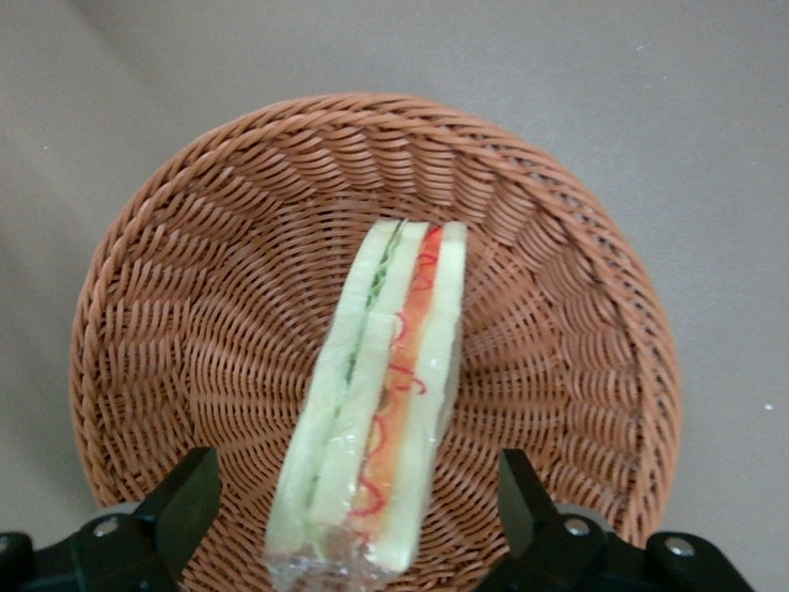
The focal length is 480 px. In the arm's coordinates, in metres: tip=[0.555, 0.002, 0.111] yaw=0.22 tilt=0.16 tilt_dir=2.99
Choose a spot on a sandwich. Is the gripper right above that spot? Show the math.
Sandwich: at (381, 407)
Where the gripper would land: (362, 455)
Error right in the picture ≈ 0.005 m
Error up in the picture ≈ 0.013 m
Picture right, in the arm's axes = (cos(yaw), sin(yaw)) = (cos(0.22), sin(0.22)) = (0.976, 0.218)
Picture up, in the arm's axes = (-sin(yaw), cos(yaw)) = (-0.218, 0.976)
Move = error right · picture right + error up · picture up = 0.005 · (0.976, 0.218) + 0.013 · (-0.218, 0.976) = (0.002, 0.014) m
Target = tip + move = (0.555, 0.002) + (0.002, 0.014) = (0.557, 0.016) m
Length of the move = √(0.002² + 0.014²) = 0.014 m
Lined up (within 0.02 m)? 0.014 < 0.02, so yes
